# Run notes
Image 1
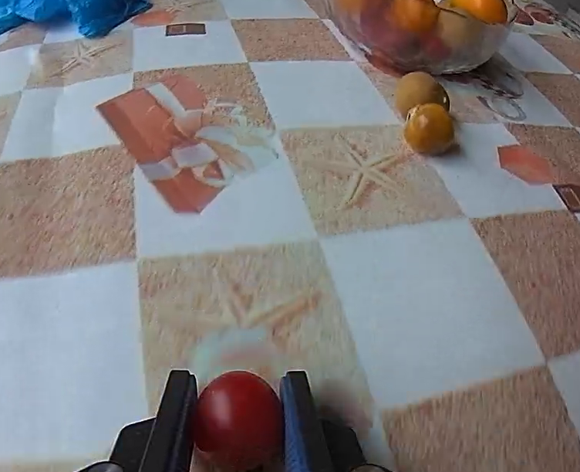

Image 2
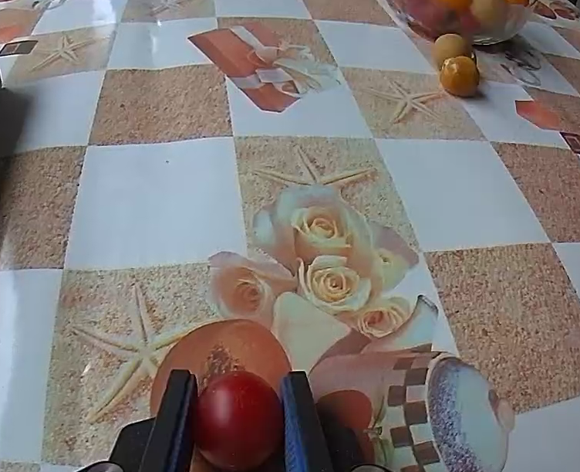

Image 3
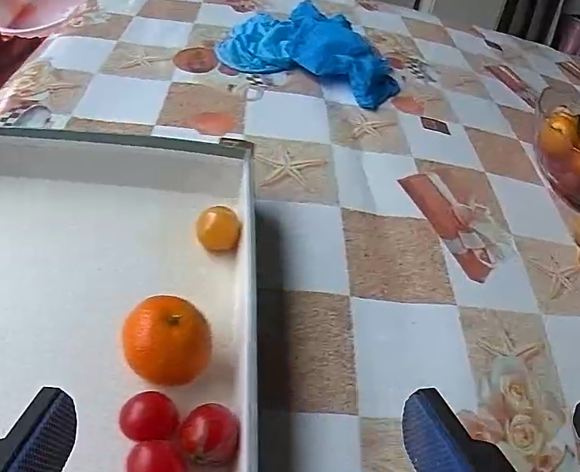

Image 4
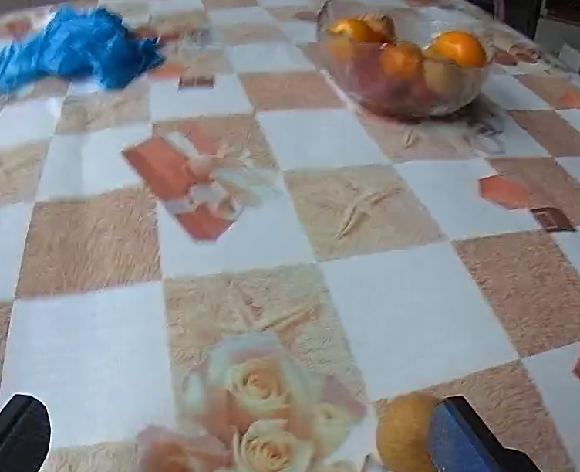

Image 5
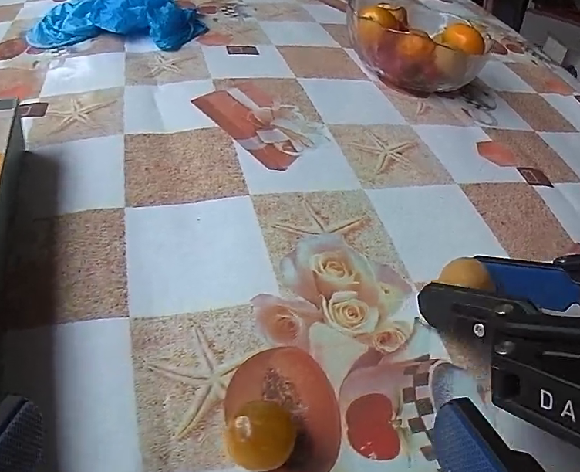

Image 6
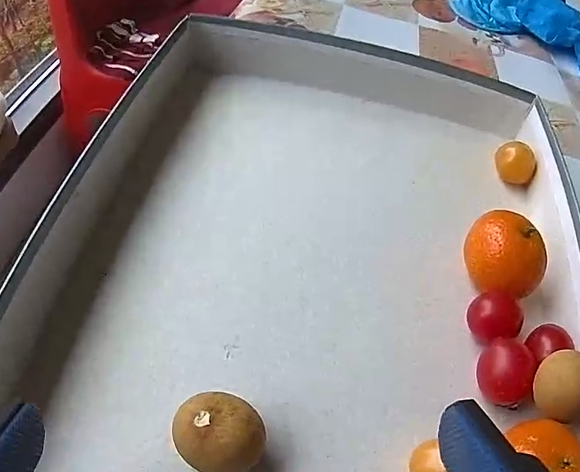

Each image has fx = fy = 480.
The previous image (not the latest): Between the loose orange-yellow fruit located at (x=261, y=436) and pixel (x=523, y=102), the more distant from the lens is pixel (x=523, y=102).
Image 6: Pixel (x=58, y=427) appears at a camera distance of five inches.
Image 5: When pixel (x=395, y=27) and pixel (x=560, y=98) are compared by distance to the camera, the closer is pixel (x=395, y=27).
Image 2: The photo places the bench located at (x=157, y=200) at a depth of seven inches.
